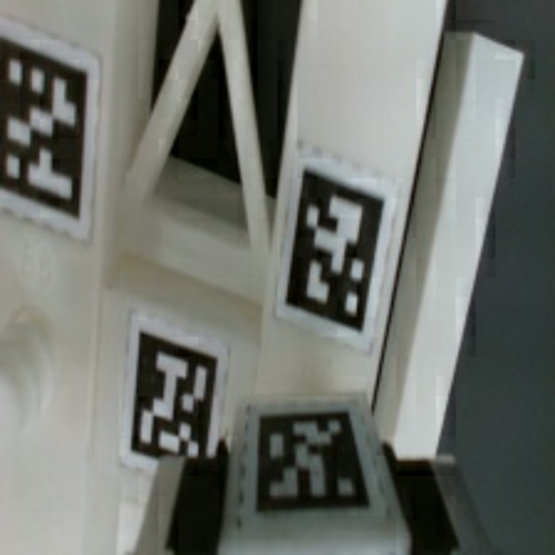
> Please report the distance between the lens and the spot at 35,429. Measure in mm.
105
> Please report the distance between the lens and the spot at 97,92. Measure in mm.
91
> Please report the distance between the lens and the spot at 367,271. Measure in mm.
99
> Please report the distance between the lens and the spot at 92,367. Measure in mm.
103
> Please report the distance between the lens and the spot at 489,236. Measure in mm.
195
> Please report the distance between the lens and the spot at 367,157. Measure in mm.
95
